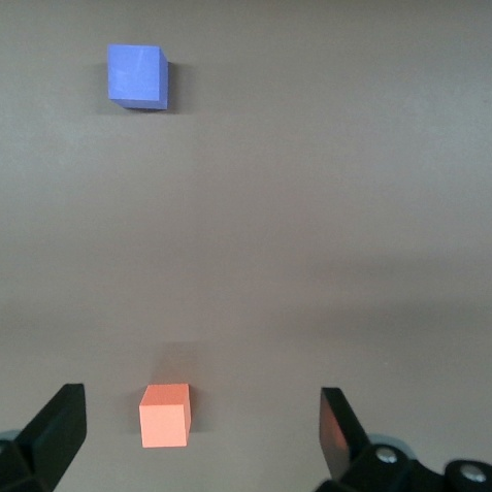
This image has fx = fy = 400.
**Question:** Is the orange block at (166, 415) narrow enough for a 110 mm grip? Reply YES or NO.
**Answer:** YES.

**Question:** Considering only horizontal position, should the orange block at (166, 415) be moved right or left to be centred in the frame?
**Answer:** Right.

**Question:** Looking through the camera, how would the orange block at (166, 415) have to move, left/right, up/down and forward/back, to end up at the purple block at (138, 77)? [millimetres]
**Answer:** 19 mm to the left, 423 mm up and 79 mm back.

